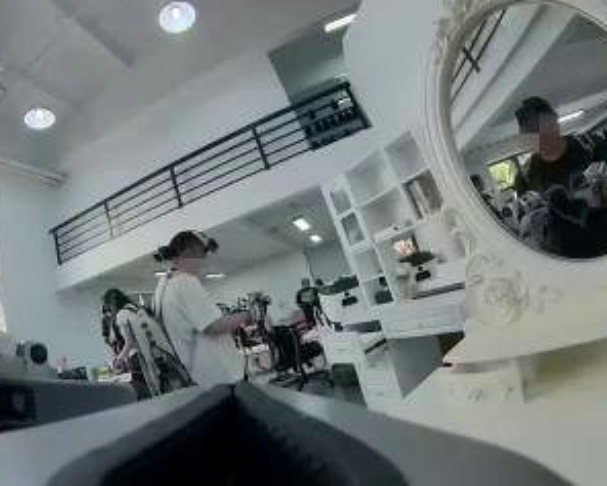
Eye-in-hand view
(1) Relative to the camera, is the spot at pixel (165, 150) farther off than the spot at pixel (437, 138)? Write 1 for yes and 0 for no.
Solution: 1
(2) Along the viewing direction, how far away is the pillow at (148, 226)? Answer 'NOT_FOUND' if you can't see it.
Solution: NOT_FOUND
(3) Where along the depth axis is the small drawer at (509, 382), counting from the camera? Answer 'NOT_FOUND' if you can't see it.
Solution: 52 cm
